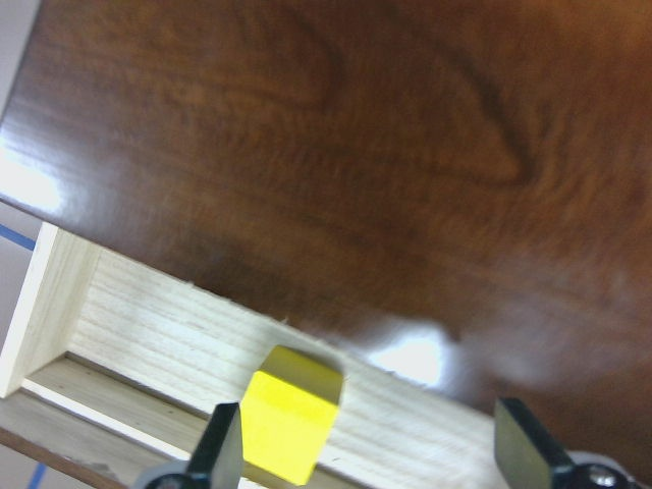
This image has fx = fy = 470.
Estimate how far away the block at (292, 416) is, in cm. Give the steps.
Physical size ~ 5.1 cm
Edge pixels: (245, 395), (329, 432)
Size in pixels = sqrt((329 - 245)**2 + (432 - 395)**2) = 92 px
Distance from the camera = focal length * physical size / size in pixels = 470 * 5.1 / 92 = 26.1 cm
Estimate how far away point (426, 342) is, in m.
0.209
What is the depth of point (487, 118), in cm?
19.9
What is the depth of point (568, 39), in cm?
19.4
